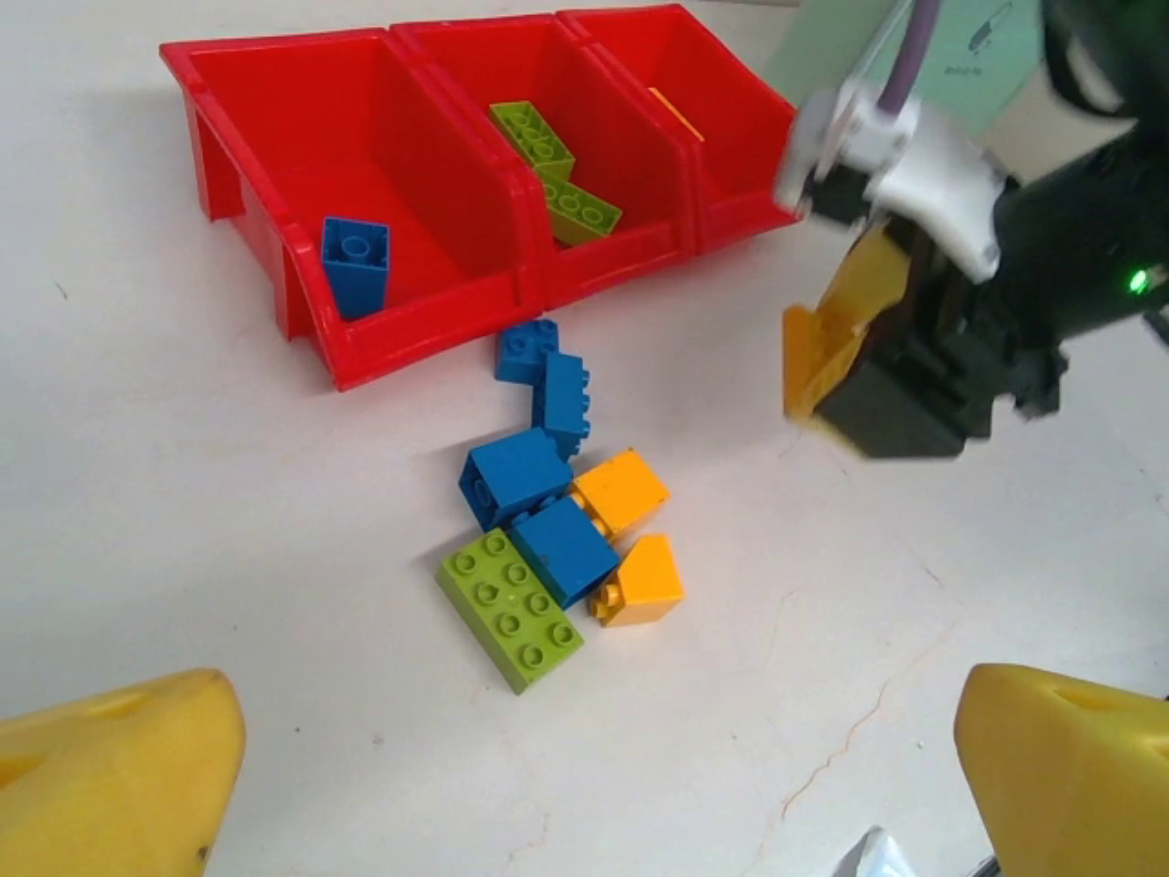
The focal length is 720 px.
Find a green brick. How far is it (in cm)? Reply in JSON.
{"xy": [521, 629], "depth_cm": 29.5}
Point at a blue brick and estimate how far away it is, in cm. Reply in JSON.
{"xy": [514, 474], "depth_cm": 32.2}
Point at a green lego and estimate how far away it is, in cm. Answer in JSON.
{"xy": [581, 218], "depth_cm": 44.2}
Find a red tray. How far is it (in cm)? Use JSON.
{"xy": [351, 123], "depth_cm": 42.1}
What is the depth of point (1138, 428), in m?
0.55
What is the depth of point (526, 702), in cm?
30.2
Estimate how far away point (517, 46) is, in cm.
45.5
